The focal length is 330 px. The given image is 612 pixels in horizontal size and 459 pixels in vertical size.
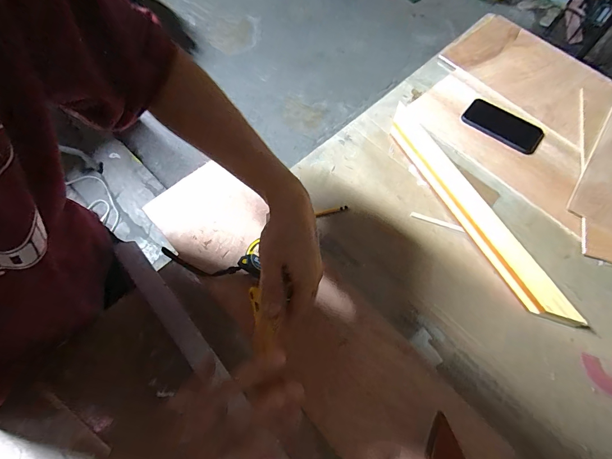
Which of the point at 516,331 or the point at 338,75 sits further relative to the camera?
the point at 338,75

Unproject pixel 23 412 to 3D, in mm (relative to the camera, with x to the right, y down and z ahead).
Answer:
(-389, 252, 448)

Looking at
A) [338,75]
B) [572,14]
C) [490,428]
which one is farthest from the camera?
[572,14]

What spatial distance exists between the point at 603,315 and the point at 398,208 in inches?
14.54

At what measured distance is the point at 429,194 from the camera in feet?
2.026

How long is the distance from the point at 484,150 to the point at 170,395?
0.707 m

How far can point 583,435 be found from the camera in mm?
459

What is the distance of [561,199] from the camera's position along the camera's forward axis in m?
0.600

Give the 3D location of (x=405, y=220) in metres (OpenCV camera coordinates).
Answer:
(0.184, -0.017, 0.600)

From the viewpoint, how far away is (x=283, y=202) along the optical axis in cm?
35.4

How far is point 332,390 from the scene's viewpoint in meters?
0.465

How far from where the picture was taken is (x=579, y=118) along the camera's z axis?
0.664 m

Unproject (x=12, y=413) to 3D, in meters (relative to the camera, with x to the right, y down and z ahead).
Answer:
(-0.401, 0.252, 0.446)

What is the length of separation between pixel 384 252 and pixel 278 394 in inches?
13.36

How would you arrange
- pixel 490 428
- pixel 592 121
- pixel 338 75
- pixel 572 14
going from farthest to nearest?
pixel 572 14, pixel 338 75, pixel 592 121, pixel 490 428

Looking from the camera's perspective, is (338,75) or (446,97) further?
(338,75)

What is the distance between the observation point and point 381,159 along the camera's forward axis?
2.141ft

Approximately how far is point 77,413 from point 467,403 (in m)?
0.549

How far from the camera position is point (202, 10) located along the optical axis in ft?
7.170

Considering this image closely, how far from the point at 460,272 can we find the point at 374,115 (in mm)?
366

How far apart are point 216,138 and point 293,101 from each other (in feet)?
4.774

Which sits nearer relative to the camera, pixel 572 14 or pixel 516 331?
pixel 516 331

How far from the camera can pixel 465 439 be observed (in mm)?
438
